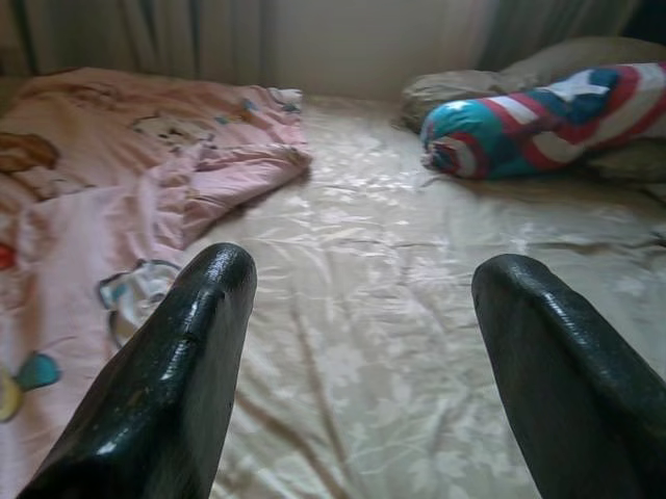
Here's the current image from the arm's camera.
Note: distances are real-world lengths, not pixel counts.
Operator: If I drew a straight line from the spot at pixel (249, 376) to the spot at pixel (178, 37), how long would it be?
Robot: The distance is about 1.173 metres.
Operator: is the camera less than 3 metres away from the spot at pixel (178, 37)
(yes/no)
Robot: yes
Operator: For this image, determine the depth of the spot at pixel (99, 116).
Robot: The depth is 0.944 metres.
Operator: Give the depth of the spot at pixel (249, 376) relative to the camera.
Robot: Its depth is about 0.494 metres.
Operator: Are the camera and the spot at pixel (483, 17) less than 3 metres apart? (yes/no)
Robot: yes
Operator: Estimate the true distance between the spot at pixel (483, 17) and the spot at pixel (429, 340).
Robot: My estimate is 1.156 metres.
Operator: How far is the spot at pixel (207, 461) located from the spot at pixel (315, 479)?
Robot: My estimate is 0.391 metres.
